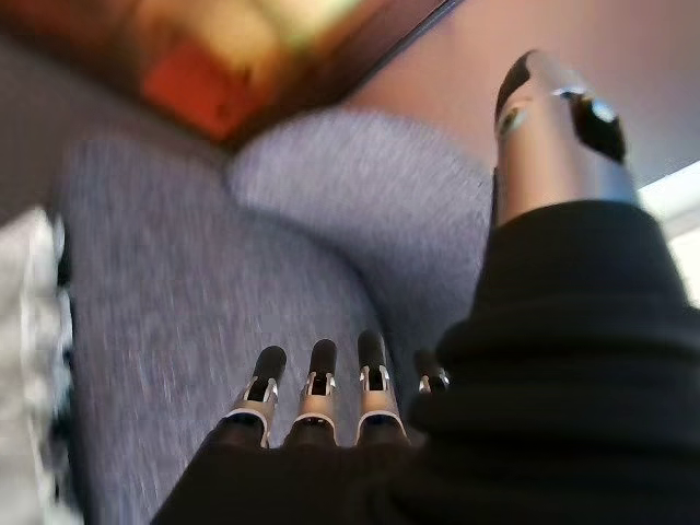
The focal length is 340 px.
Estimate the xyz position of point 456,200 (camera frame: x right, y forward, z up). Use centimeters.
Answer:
(22.9, 70.8, 14.7)

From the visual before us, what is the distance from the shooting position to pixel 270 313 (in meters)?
0.484

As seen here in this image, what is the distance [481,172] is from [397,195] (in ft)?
0.637

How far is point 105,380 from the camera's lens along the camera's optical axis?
0.315 metres

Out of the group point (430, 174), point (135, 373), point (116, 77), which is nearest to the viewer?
point (135, 373)

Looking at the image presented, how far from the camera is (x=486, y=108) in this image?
3.058 ft

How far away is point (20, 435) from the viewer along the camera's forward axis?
0.888 feet

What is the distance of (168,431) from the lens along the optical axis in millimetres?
321

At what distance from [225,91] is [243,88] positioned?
5.4cm

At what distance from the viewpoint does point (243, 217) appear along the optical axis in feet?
1.772

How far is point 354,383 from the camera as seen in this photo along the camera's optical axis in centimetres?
58.8

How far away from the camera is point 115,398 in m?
0.310

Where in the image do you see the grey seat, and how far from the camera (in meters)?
(196, 284), 0.408 meters

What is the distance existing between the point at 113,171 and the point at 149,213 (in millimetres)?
62

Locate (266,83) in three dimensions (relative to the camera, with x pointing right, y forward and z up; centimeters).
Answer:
(-25.7, 106.1, 59.1)

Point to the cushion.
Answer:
(27, 350)

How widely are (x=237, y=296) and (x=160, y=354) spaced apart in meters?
0.124

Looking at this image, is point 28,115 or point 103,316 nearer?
point 103,316

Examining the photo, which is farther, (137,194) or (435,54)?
(435,54)
